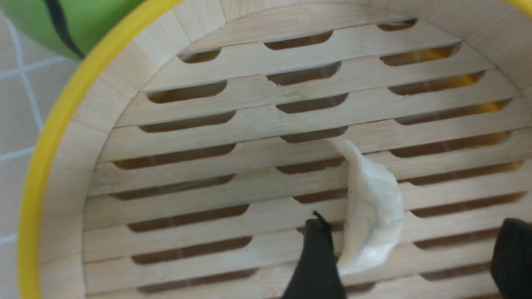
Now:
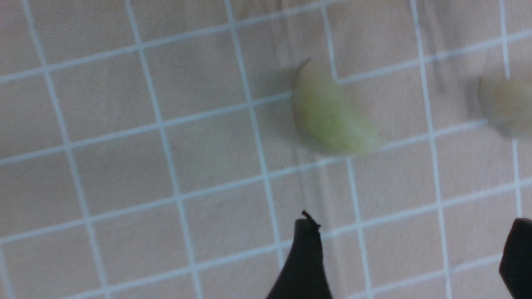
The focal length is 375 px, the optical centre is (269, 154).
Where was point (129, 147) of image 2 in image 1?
out of view
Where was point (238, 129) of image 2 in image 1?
out of view
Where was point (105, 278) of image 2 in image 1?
out of view
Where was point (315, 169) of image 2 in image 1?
out of view
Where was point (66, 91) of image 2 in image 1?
out of view
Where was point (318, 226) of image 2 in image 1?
on the gripper
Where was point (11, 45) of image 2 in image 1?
out of view
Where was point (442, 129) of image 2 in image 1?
out of view
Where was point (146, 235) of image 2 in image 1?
out of view
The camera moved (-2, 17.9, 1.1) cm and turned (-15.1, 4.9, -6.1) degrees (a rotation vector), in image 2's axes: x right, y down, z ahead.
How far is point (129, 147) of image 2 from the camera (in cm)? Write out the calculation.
Match in image 1: out of view, so can't triangulate
Depth ≈ 19.5 cm
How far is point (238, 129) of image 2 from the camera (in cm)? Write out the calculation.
Match in image 1: out of view, so can't triangulate
Depth ≈ 20.2 cm
